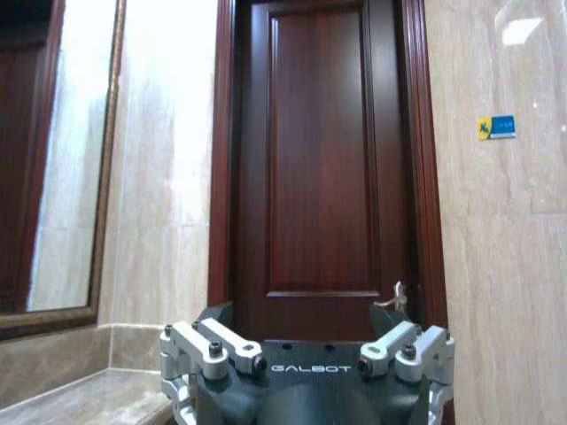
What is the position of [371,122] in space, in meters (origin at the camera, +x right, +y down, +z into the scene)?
(0.354, -0.298, 1.229)

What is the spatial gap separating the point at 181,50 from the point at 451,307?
1.343 metres

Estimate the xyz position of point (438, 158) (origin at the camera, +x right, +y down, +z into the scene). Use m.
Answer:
(0.560, -0.159, 1.077)

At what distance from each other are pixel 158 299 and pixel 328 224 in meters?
0.714

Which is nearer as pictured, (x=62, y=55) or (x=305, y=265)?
(x=305, y=265)

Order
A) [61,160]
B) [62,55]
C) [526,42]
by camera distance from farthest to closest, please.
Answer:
[62,55], [61,160], [526,42]

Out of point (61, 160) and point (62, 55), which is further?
point (62, 55)

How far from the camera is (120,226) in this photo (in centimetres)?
118.3

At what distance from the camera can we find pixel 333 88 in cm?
127.4

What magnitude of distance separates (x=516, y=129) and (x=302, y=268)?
88.7 centimetres

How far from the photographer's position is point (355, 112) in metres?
1.245

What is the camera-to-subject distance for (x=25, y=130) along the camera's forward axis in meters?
1.412

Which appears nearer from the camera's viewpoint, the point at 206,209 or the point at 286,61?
the point at 206,209

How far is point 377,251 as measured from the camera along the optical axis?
1.151 m

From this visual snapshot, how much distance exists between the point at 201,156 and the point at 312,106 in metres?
0.504

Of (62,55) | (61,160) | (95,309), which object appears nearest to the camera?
(95,309)

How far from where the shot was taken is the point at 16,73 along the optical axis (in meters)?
1.491

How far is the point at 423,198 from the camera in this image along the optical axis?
1.054m

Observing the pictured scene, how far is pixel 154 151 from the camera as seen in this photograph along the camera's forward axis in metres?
1.226

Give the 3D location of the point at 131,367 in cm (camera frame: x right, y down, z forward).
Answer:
(-59.7, 43.4, 108.8)

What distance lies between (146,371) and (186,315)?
20.8 centimetres

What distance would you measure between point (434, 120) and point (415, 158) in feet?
0.442

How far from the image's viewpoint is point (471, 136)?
107.3cm
